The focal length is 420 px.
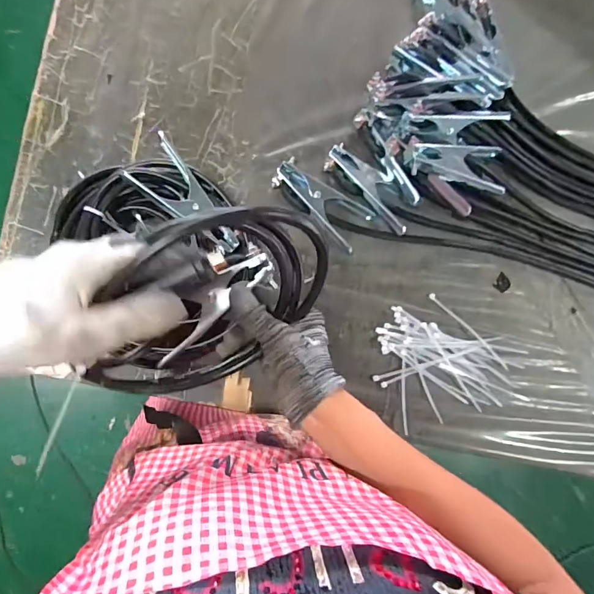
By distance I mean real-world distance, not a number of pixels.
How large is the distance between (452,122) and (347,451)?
42.6cm

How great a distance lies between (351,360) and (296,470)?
0.868ft

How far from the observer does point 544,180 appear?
2.133 feet

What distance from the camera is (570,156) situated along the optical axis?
67.1 centimetres

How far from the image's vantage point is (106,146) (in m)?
0.487

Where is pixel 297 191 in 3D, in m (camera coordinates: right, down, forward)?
(-0.007, -0.126, 0.536)

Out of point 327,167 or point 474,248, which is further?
point 474,248

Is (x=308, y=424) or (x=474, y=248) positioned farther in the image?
(x=474, y=248)

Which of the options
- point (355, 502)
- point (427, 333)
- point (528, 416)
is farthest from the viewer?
point (528, 416)

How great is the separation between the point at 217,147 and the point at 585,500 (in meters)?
1.617

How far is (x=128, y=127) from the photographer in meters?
0.499

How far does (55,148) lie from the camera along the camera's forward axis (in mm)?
466

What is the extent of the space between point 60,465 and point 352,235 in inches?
41.63

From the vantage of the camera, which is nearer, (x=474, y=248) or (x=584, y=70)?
(x=474, y=248)

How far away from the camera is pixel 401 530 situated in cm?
23.5

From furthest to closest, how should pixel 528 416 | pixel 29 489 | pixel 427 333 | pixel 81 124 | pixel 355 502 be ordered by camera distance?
1. pixel 29 489
2. pixel 528 416
3. pixel 427 333
4. pixel 81 124
5. pixel 355 502

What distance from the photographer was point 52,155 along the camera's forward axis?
1.525 ft

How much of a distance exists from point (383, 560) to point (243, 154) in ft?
1.540

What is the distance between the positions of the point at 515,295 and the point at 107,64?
605 mm

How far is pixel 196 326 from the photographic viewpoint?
0.352 m

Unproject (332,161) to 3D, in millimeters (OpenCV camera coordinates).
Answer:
(36, -165, 558)

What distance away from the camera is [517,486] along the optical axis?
1.397 meters

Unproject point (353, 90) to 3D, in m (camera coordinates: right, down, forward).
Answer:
(0.063, -0.260, 0.587)
